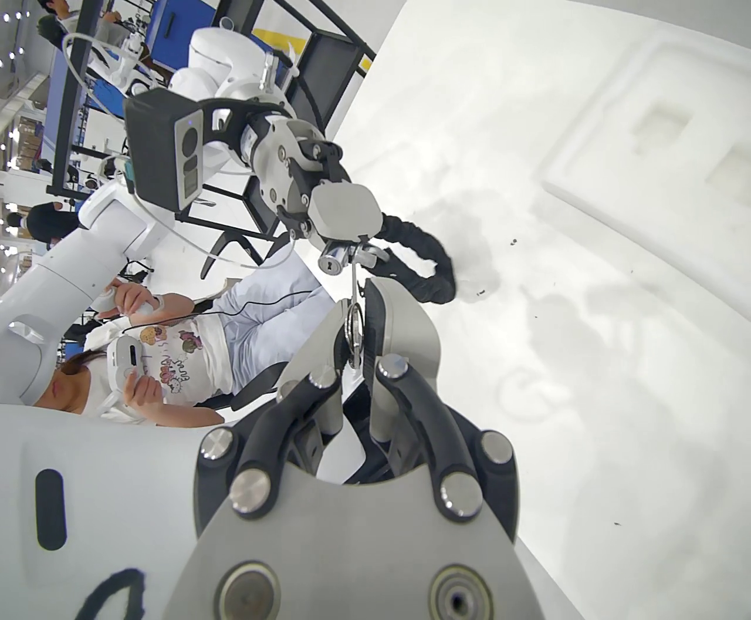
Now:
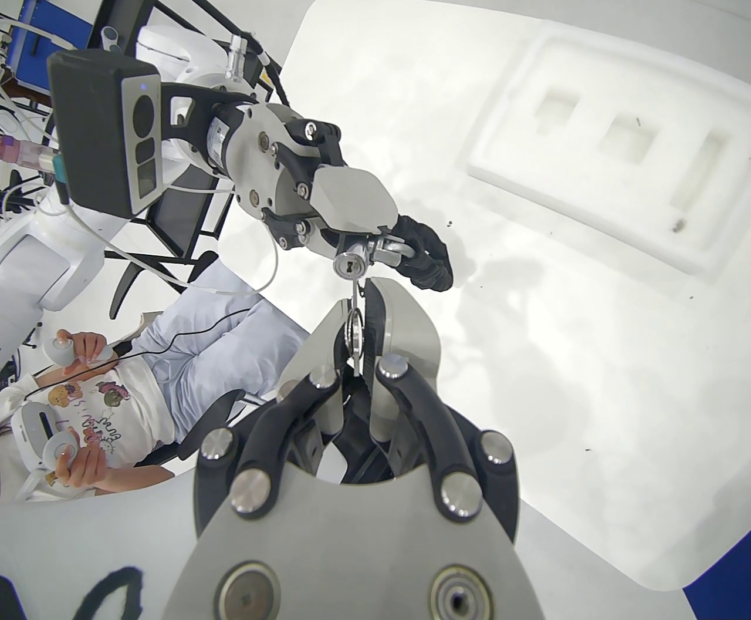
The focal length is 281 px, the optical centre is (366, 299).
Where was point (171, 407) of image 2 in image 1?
[233, 363]
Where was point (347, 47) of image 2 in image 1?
[437, 44]
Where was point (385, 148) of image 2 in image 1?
[458, 152]
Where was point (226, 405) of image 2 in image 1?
[275, 374]
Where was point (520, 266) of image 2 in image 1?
[585, 302]
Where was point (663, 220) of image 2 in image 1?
out of view
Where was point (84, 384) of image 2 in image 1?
[169, 329]
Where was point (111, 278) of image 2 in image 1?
[211, 241]
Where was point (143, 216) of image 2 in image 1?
[240, 192]
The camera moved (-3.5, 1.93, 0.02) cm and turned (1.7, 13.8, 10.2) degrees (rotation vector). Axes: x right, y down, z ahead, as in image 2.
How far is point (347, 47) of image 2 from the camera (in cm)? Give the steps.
Match in image 1: (437, 44)
Lens distortion: too large to triangulate
Estimated depth ≈ 49.0 cm
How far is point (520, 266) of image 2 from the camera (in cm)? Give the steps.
Match in image 1: (585, 302)
Lens distortion: too large to triangulate
Estimated depth ≈ 38.8 cm
